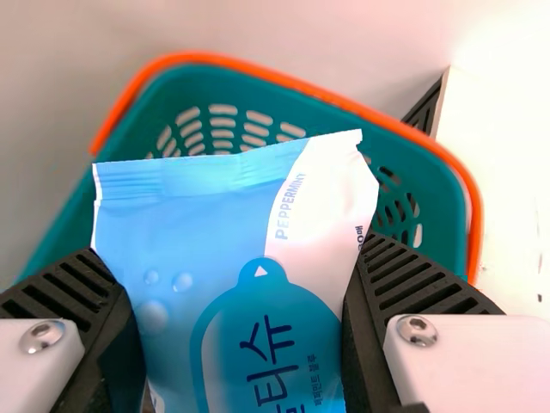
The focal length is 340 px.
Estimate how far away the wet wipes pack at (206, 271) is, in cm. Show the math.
Actual size ≈ 6.3 cm
Edge pixels: (112, 271), (351, 271)
Apparent size = 351 - 112 = 239 px
Depth = focal length * actual size / apparent size = 340 * 6.3 / 239 = 9.0 cm
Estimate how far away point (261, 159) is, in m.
0.098
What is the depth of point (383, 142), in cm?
28.9
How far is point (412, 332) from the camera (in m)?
0.064
